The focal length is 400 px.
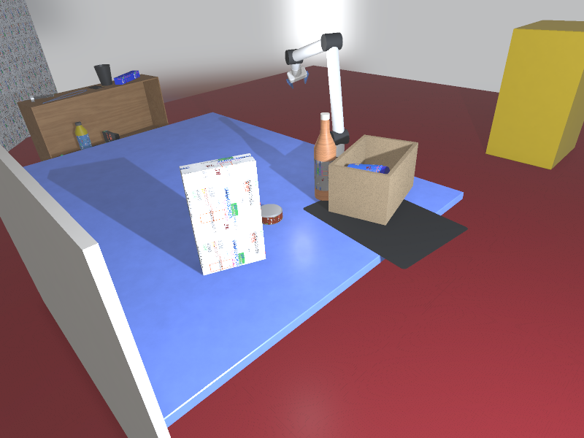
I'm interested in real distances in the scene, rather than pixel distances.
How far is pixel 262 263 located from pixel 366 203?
38.8cm

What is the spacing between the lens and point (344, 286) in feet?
3.411

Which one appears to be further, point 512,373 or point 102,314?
point 512,373

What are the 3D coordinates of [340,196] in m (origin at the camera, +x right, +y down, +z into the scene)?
(0.158, -0.072, 1.286)

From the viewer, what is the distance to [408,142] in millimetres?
1382

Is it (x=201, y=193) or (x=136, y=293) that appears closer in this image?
(x=201, y=193)

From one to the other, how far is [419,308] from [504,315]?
38.6 cm

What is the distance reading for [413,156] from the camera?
136.1cm

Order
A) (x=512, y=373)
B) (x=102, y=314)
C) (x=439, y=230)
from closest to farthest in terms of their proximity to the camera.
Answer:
(x=102, y=314) → (x=439, y=230) → (x=512, y=373)

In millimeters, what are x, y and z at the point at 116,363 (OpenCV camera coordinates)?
(-329, 271, 740)

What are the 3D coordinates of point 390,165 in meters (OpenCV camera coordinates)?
(0.365, -0.198, 1.457)

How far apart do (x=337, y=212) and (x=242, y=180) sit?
44.3 centimetres

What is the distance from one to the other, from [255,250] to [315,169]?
0.407 metres

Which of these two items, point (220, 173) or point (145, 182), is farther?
point (145, 182)

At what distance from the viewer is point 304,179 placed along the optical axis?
1559 mm

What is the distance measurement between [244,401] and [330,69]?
133.0cm

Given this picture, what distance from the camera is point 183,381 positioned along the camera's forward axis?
80.0cm

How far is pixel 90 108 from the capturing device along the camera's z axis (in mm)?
2212

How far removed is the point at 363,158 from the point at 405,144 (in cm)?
16.3

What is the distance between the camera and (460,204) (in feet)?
9.000

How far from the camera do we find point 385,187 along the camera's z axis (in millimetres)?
1185

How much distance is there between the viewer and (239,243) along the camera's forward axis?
107.3cm

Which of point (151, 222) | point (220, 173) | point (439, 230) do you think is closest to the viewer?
point (220, 173)
